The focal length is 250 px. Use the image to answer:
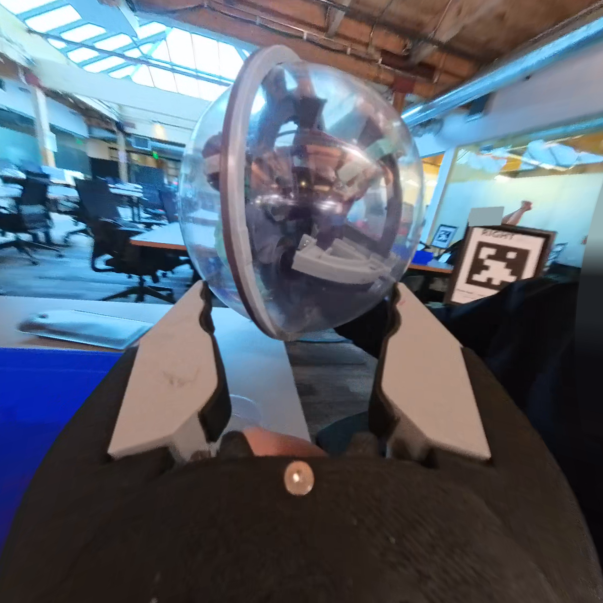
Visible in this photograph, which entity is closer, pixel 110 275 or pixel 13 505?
pixel 13 505

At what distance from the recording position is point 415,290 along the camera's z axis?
2635 millimetres

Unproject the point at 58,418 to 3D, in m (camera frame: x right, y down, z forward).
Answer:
(-0.316, 0.152, 0.329)

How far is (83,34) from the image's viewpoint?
4617 mm

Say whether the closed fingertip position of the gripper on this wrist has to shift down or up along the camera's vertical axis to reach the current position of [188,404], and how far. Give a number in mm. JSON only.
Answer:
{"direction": "down", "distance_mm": 42}

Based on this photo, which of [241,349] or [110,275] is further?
[110,275]

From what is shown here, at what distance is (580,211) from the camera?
9.252 feet

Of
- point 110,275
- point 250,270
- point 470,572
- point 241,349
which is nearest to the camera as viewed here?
point 470,572

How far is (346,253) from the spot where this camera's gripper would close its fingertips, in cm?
4.6

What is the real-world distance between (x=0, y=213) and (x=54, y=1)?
4171 mm

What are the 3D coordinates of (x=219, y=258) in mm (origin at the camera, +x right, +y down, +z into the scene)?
(-35, -19, 109)

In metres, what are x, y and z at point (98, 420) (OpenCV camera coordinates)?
(-0.051, 0.030, 0.064)

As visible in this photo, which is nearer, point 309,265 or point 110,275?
point 309,265

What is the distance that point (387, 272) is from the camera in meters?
0.124

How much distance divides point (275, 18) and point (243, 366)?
4.643 m

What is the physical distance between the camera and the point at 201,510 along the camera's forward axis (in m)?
0.045

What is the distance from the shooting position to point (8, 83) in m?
4.907

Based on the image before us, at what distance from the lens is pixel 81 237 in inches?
162.22

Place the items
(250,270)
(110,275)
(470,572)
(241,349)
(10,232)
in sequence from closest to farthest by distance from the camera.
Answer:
1. (470,572)
2. (250,270)
3. (241,349)
4. (110,275)
5. (10,232)

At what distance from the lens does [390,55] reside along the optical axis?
3.630 metres

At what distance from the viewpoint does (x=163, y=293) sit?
2288 mm

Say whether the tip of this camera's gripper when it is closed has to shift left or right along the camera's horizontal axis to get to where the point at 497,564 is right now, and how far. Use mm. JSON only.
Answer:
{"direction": "right", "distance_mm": 31}

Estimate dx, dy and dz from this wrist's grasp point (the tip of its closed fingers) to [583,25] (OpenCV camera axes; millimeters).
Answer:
(2231, -2173, 1852)

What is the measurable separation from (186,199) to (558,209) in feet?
14.382

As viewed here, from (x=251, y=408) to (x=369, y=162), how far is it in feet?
1.268

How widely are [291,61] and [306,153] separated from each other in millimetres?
42

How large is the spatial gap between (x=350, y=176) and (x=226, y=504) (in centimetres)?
11.4
